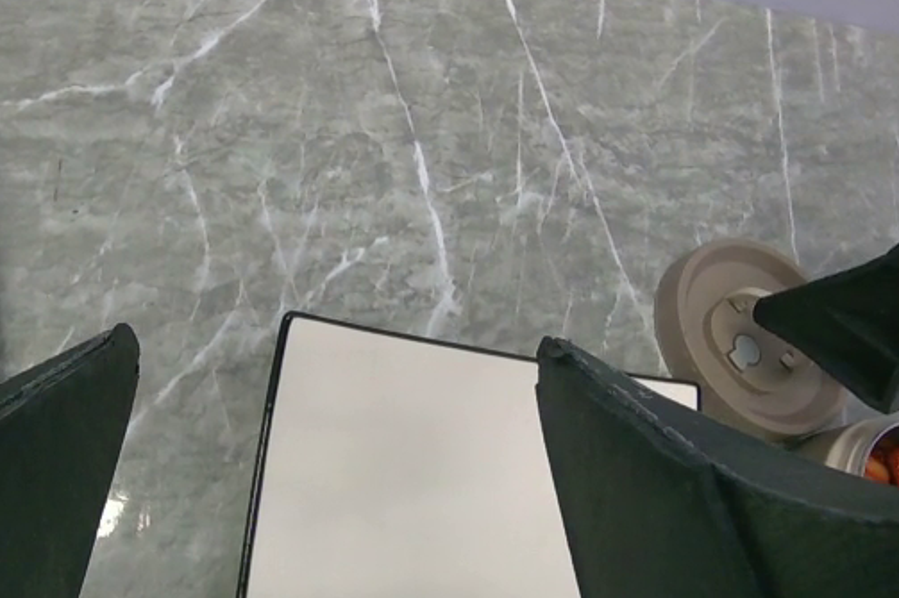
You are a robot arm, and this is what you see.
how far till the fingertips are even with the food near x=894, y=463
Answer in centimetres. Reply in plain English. 6.3 centimetres from the fingertips.
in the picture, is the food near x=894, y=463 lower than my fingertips Yes.
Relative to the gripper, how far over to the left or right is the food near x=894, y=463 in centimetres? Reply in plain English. For the food near x=894, y=463: 26.5 centimetres to the right.
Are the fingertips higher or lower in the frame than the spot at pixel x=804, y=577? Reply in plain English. In the frame, the fingertips appear higher than the spot at pixel x=804, y=577.
